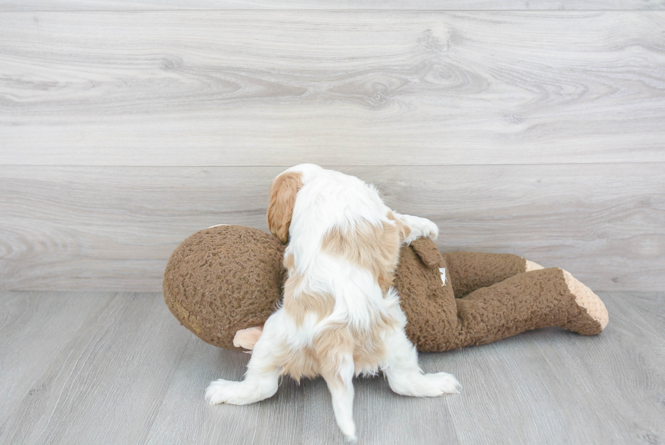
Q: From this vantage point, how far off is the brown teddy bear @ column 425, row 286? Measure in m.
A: 0.730 metres
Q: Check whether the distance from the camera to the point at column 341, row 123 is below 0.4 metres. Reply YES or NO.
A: NO
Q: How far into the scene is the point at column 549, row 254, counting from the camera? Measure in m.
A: 0.871 metres
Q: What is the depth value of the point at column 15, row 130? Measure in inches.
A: 32.7 inches
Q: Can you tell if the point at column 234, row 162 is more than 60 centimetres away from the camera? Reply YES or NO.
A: YES
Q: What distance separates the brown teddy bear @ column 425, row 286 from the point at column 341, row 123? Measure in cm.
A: 23.0 centimetres
